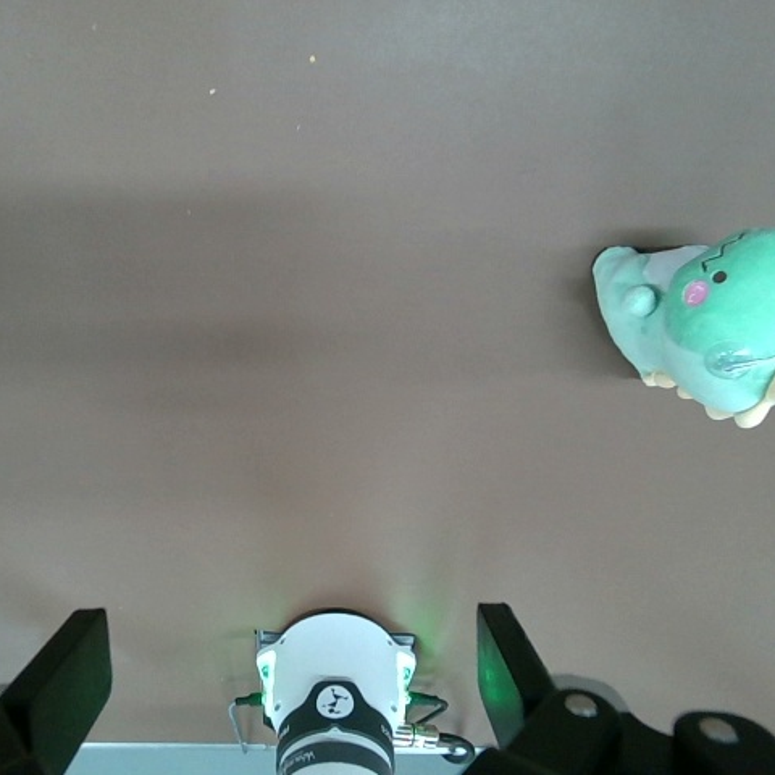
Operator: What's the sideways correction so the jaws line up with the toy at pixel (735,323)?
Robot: It comes to 26.8 centimetres to the right.
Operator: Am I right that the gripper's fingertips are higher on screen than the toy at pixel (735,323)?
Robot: No.
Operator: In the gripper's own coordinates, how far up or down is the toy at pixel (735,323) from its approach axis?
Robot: Move the gripper 7.5 centimetres up.
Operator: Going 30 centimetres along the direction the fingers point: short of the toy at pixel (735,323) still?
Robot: No.
